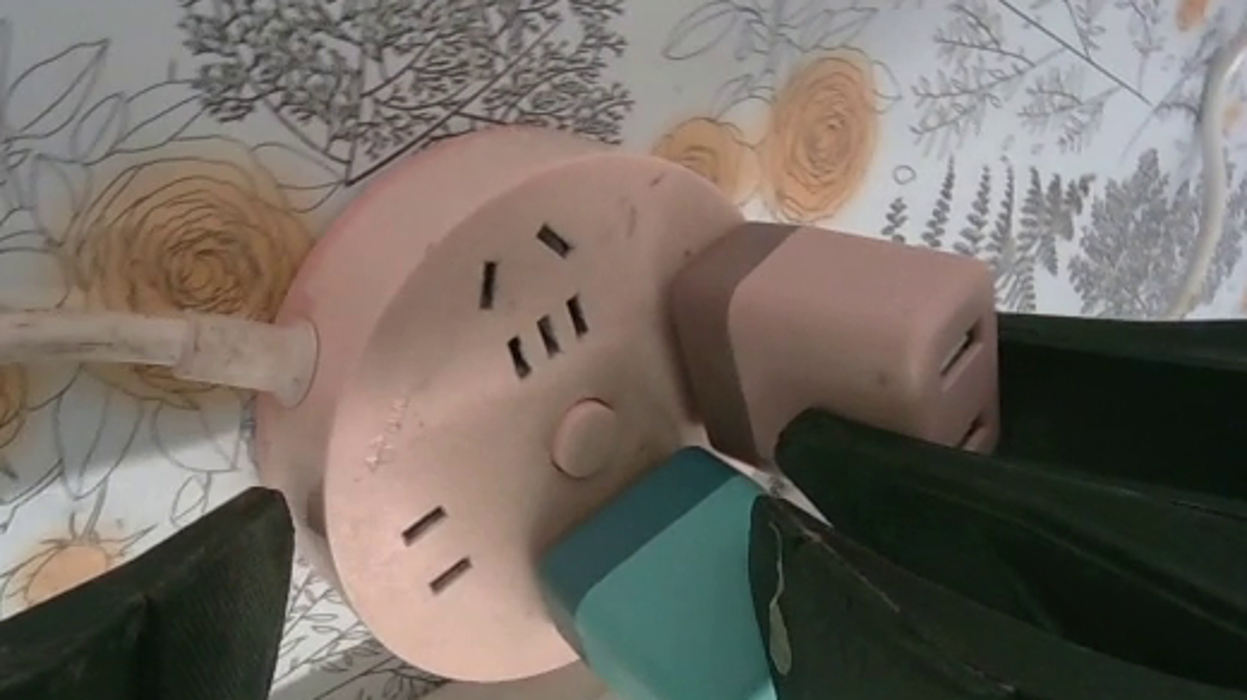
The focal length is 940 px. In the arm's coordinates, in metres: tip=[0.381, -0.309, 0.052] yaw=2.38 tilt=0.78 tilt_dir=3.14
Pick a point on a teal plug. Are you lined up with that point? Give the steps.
Teal plug: pixel (648, 593)
Going straight down, the gripper lands at: (481, 487)
Offset right in the picture ≈ 0.019 m
Offset up in the picture ≈ -0.017 m
Picture right, in the arm's axes = (cos(yaw), sin(yaw)) = (cos(2.38), sin(2.38)) = (-0.724, 0.690)
Picture up, in the arm's axes = (-sin(yaw), cos(yaw)) = (-0.690, -0.724)
Move = offset right · picture right + offset up · picture up = 0.019 · (-0.724, 0.690) + (-0.017) · (-0.690, -0.724) = (-0.002, 0.025) m
New position = tip + move = (0.381, -0.309) + (-0.002, 0.025) = (0.379, -0.284) m
Length of the move = √((-0.002)² + 0.025²) = 0.025 m
Lined up (within 0.02 m)? 0.025 ≥ 0.02, so no
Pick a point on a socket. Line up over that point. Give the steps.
Socket: pixel (499, 384)
Going straight down, the gripper lands at: (481, 487)
Offset right in the picture ≈ 0.003 m
Offset up in the picture ≈ 0.017 m
Picture right, in the arm's axes = (cos(yaw), sin(yaw)) = (cos(2.38), sin(2.38)) = (-0.724, 0.690)
Picture up, in the arm's axes = (-sin(yaw), cos(yaw)) = (-0.690, -0.724)
Move = offset right · picture right + offset up · picture up = 0.003 · (-0.724, 0.690) + 0.017 · (-0.690, -0.724) = (-0.014, -0.010) m
New position = tip + move = (0.381, -0.309) + (-0.014, -0.010) = (0.367, -0.319) m
Length of the move = √((-0.014)² + (-0.010)²) = 0.017 m
Lined up before the move (within 0.02 m)? 0.017 < 0.02, so yes
